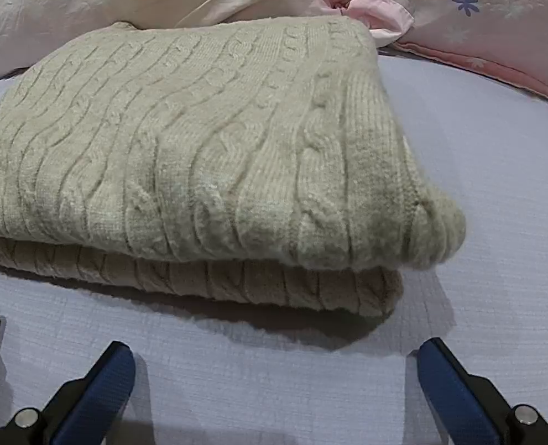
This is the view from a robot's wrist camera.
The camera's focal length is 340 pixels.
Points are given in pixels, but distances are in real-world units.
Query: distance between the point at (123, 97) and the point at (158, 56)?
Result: 5.1 centimetres
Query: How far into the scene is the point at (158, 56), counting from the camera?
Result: 16.3 centimetres
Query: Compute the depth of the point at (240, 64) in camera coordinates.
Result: 15.4 centimetres
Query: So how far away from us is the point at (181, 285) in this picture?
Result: 11.2 centimetres
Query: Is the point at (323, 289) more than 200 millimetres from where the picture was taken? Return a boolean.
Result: false
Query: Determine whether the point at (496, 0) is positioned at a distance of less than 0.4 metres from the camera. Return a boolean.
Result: true
